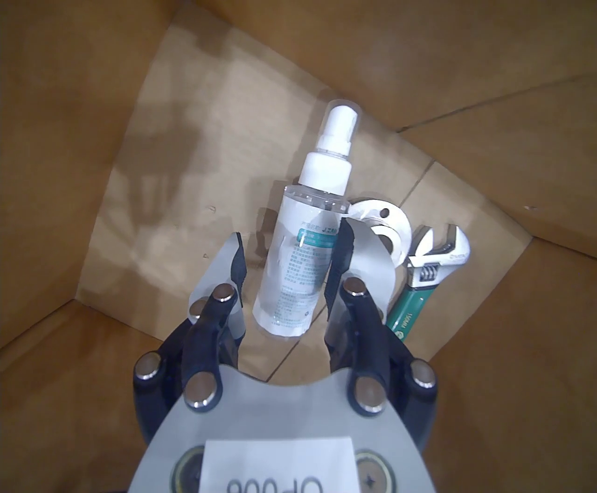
1. the depth at the point at (221, 72)? No need to be exact. Spell it out.
twelve centimetres
2. Not the pixel distance, the real one: how far is the metal flange at (393, 222) from the point at (267, 92)? No need to be exact. Spell it out. Answer "not visible" if you can't see it.
eleven centimetres
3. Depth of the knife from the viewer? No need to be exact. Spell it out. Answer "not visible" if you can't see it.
not visible
4. What's the z-distance of the spray from the camera? No need to be exact. Spell it out. Answer "not visible" if you can't see it.
thirteen centimetres
